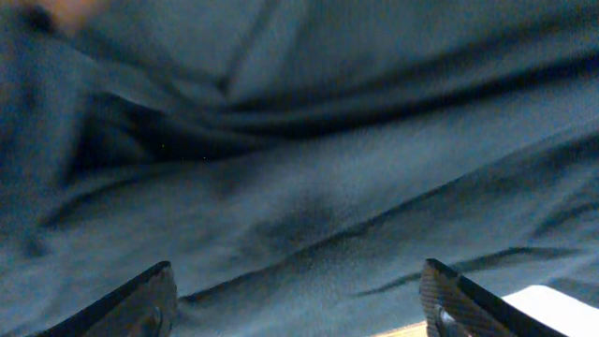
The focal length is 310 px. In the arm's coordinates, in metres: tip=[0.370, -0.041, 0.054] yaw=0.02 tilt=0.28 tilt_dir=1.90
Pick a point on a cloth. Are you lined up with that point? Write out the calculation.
Cloth: at (387, 104)
Spot straight below the gripper: (309, 213)
Offset right in the picture: about 0.036 m
Offset up in the picture: about 0.054 m
Picture right, in the arm's axes = (cos(yaw), sin(yaw)) = (cos(0.02), sin(0.02)) = (1.000, 0.020)
Picture up, in the arm's axes = (-sin(yaw), cos(yaw)) = (-0.020, 1.000)
Move = offset right * picture right + offset up * picture up = 0.036 * (1.000, 0.020) + 0.054 * (-0.020, 1.000) = (0.035, 0.055) m
Target = tip + move = (0.370, -0.041) + (0.035, 0.055) = (0.405, 0.014) m
Length of the move = sqrt(0.035^2 + 0.055^2) = 0.065 m
Lined up (within 0.02 m)? 0.065 >= 0.02, so no
